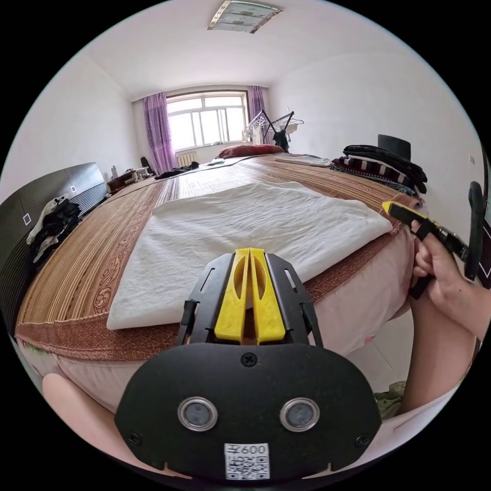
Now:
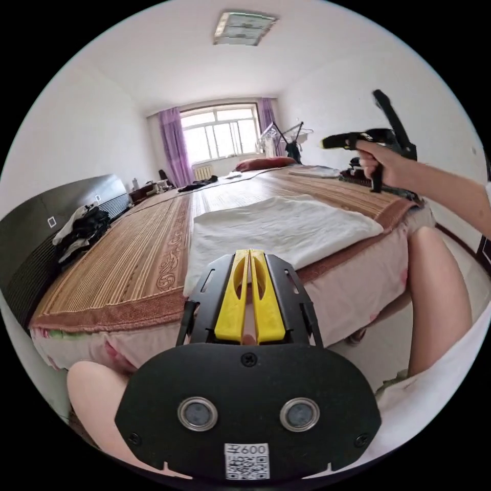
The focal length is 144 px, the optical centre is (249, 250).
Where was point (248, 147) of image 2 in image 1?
[235, 134]
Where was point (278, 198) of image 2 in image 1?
[259, 184]
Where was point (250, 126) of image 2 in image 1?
[238, 113]
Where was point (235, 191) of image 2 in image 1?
[212, 177]
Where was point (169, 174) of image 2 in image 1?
[151, 161]
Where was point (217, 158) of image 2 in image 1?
[202, 145]
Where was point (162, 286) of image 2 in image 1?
[101, 303]
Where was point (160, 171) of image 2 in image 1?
[142, 158]
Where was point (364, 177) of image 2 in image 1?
[360, 167]
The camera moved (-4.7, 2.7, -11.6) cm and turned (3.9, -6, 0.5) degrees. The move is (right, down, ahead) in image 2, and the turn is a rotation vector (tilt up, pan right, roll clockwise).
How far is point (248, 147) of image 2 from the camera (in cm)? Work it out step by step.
Match in image 1: (235, 134)
Lens distortion: too large to triangulate
Estimated depth ≈ 474.2 cm
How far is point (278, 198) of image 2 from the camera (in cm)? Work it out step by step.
Match in image 1: (259, 184)
Lens distortion: small
Corrected for the turn = (259, 184) rotated by (-3.9, 6, -0.5) degrees = (273, 195)
Parallax in x = 273 − 278 = -5 px, too small to triangulate
Estimated depth ≈ 60.3 cm
